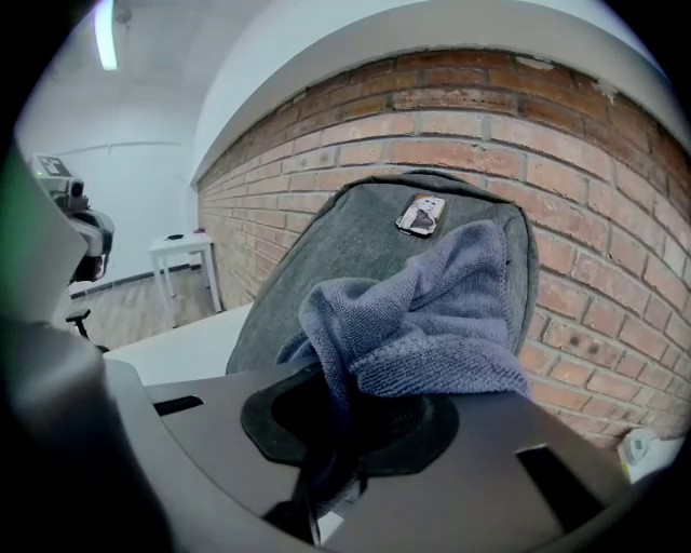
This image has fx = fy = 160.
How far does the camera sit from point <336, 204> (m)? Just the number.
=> 0.24
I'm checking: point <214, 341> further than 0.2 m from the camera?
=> Yes
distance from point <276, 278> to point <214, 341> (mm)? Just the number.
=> 308
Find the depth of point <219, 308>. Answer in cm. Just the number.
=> 140
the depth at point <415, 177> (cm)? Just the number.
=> 20
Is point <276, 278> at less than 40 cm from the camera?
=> Yes
